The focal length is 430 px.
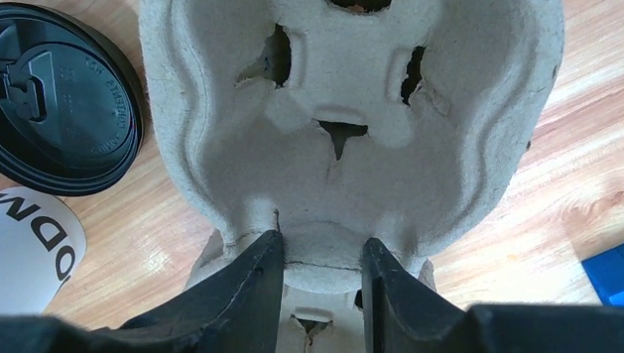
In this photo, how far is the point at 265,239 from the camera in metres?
0.135

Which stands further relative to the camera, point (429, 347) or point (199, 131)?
point (199, 131)

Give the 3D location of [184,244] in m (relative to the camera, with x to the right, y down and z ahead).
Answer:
(-0.076, 0.041, 0.259)

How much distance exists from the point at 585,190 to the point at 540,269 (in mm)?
53

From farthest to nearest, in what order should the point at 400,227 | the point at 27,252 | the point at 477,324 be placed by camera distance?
the point at 27,252 → the point at 400,227 → the point at 477,324

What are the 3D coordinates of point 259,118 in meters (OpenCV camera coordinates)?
(-0.019, -0.021, 0.158)

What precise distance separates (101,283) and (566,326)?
0.975 feet

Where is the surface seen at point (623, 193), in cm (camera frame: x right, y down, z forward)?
(16.5, 0.9, 21.3)

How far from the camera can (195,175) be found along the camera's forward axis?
0.435 feet

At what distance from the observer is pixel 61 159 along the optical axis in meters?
0.234

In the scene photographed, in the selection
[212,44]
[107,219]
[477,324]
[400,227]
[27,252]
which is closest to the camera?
[477,324]

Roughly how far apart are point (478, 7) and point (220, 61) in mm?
71

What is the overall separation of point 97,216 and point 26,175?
0.044m

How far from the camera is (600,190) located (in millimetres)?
214

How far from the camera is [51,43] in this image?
0.680ft

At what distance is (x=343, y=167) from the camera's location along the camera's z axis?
154mm

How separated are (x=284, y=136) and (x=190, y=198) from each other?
44 mm

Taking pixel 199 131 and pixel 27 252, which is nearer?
pixel 199 131

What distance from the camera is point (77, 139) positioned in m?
0.229

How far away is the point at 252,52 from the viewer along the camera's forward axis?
0.453 ft

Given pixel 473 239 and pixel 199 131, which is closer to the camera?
pixel 199 131

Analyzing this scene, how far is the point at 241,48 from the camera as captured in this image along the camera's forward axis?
5.19 inches

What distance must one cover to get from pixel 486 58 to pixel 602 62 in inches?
4.77
